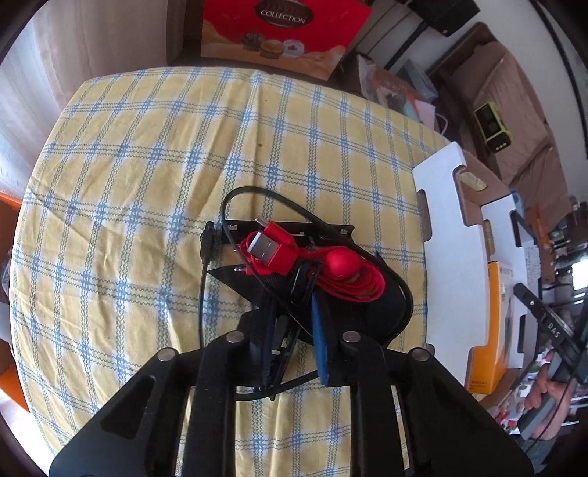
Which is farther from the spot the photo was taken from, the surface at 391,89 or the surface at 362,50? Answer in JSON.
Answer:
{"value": "surface at 362,50"}
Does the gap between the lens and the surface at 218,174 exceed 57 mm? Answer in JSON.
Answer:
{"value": true}
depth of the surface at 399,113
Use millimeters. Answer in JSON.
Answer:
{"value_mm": 225}
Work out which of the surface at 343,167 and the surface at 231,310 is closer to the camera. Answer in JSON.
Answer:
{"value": "surface at 231,310"}
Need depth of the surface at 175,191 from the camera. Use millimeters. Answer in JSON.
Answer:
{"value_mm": 129}
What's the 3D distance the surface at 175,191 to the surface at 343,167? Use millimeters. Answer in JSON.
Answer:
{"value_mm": 129}
